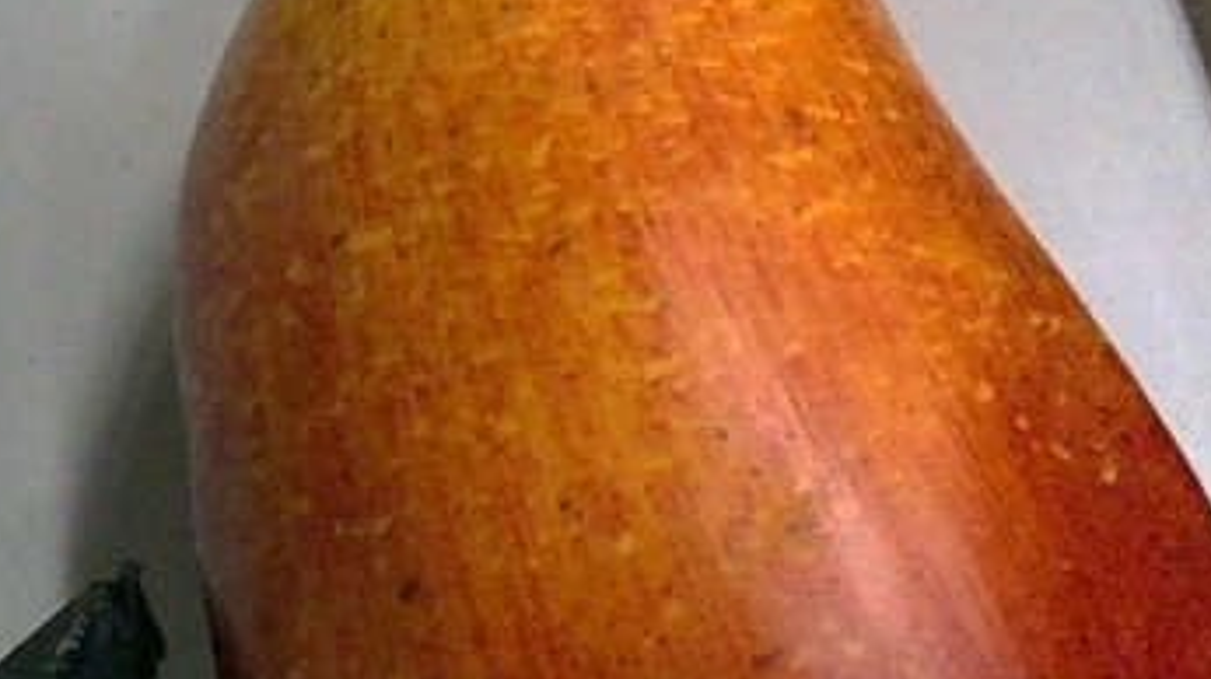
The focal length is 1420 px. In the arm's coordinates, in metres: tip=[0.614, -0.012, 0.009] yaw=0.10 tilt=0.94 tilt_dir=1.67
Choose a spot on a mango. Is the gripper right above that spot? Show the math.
Mango: pixel (701, 474)
Where the gripper would land: (718, 612)
Offset right in the picture ≈ -0.003 m
Offset up in the picture ≈ 0.001 m
Picture right, in the arm's axes = (cos(yaw), sin(yaw)) = (cos(0.10), sin(0.10)) = (0.995, 0.100)
Picture up, in the arm's axes = (-sin(yaw), cos(yaw)) = (-0.100, 0.995)
Move = offset right × picture right + offset up × picture up = -0.003 × (0.995, 0.100) + 0.001 × (-0.100, 0.995) = (-0.003, 0.001) m
Goal = tip + move = (0.614, -0.012) + (-0.003, 0.001) = (0.611, -0.011) m
Distance to move = √((-0.003)² + 0.001²) = 0.003 m
Lined up (within 0.02 m)? 0.003 < 0.02, so yes
